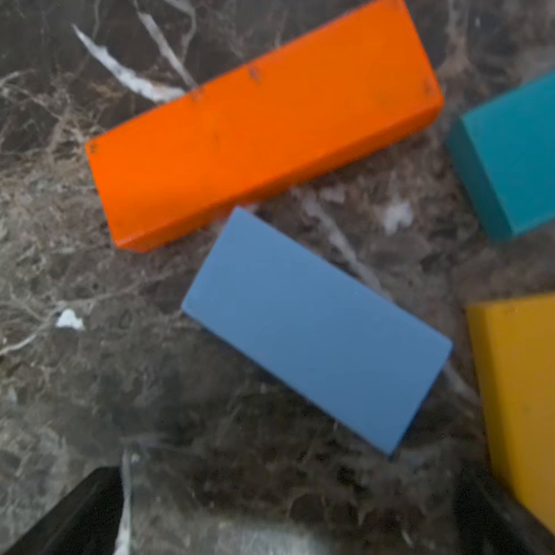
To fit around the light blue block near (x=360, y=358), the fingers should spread 28 millimeters.
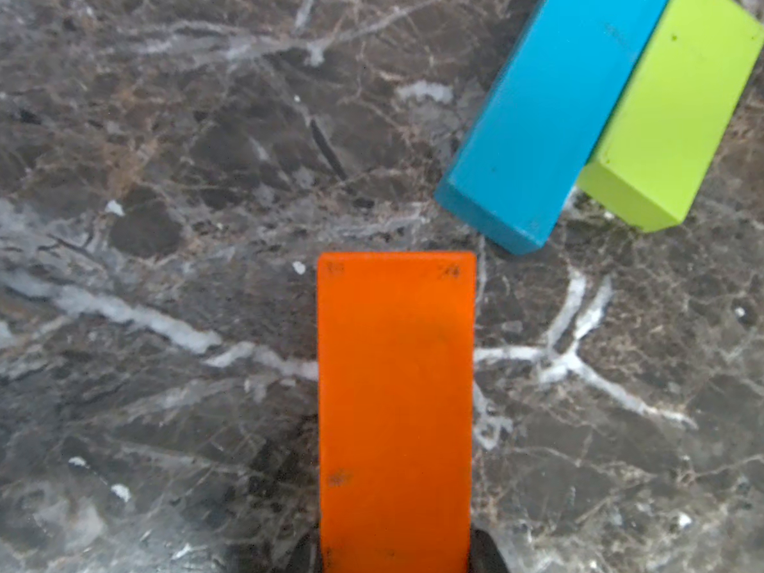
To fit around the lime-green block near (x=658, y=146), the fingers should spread 31 millimeters.
